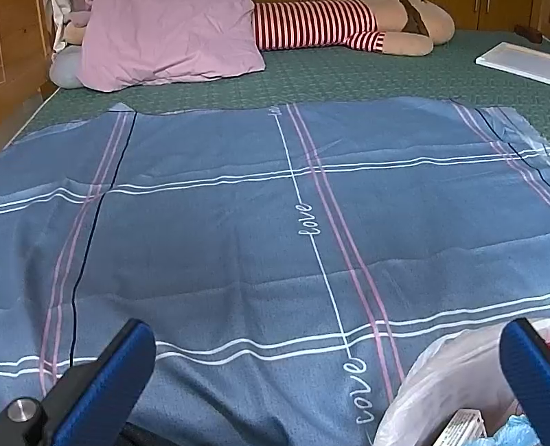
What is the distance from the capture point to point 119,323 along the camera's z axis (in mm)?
408

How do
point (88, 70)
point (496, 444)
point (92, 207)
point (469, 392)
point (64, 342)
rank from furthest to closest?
1. point (88, 70)
2. point (92, 207)
3. point (64, 342)
4. point (469, 392)
5. point (496, 444)

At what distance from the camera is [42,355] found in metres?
0.367

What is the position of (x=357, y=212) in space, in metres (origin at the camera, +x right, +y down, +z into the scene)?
(0.108, -0.014, 0.546)

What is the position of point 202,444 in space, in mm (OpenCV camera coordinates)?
(-69, 197, 336)

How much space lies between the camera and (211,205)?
0.572 meters

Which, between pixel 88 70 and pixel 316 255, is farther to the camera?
pixel 88 70

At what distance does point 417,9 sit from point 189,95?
31.27 inches

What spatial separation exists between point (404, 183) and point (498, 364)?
33.6 centimetres

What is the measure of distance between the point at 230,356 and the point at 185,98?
711 mm

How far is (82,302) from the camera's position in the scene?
431mm

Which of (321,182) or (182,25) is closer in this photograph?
(321,182)

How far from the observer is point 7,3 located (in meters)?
0.800

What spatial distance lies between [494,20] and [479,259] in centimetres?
162.0

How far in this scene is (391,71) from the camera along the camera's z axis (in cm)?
104.7

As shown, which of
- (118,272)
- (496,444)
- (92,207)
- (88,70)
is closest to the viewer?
(496,444)

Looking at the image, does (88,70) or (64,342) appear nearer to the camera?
(64,342)

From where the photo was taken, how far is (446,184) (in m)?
0.585

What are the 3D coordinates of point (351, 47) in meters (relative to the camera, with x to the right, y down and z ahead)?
(0.228, -0.546, 1.219)

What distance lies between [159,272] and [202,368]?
5.81 inches

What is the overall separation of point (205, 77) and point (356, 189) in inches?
23.88

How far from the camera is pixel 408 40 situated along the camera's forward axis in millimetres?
1162

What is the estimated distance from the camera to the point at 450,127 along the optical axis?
2.429ft
